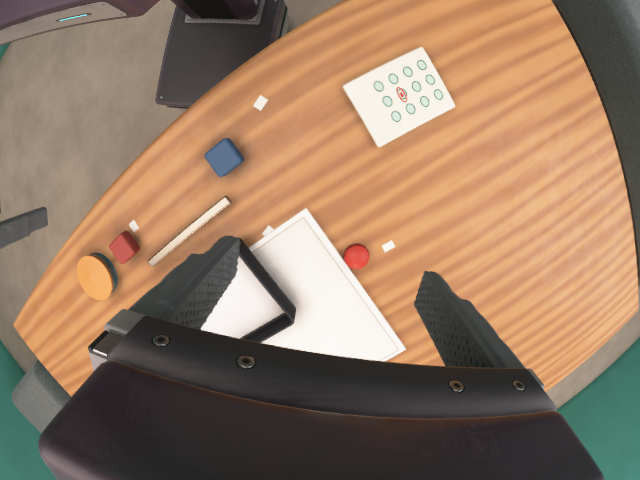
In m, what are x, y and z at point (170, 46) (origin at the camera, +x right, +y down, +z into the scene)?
(-0.521, -0.675, 0.869)

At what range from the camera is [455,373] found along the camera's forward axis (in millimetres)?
71

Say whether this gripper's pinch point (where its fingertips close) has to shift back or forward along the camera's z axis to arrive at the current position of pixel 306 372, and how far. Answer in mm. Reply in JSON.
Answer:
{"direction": "back", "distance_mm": 119}

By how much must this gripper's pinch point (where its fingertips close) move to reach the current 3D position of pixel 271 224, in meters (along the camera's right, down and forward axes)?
(-0.091, -0.047, 0.360)

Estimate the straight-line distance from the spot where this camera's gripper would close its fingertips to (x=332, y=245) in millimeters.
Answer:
366

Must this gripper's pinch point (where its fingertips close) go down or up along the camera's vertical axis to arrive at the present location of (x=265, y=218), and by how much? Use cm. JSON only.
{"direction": "up", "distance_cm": 5.7}

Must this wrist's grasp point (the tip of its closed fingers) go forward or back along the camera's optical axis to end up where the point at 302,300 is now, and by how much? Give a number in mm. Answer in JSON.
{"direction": "forward", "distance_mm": 402}

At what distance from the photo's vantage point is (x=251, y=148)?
1.658 ft

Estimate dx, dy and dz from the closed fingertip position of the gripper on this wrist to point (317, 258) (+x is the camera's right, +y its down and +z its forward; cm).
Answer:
(-1.1, 1.3, 37.6)

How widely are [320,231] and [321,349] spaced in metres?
0.251

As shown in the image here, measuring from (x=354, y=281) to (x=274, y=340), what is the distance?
0.680 feet

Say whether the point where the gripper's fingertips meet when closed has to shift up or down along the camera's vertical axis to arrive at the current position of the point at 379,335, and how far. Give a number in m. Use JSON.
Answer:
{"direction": "down", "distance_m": 0.173}

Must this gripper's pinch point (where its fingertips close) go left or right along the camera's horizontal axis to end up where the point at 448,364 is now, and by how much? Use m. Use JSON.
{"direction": "right", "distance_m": 0.052}

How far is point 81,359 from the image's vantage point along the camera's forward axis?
66.3 centimetres

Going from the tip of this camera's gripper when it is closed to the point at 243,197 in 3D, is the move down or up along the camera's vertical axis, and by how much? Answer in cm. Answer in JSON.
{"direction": "up", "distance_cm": 9.3}

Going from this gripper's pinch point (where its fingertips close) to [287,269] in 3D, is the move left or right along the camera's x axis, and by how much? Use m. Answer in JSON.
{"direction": "left", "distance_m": 0.065}

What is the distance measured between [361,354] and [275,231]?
312mm

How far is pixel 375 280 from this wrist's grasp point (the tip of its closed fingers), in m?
0.405

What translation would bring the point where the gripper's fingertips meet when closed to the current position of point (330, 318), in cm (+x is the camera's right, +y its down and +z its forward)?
(1.4, 13.2, 41.3)

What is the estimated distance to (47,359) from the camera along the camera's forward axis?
67.7cm
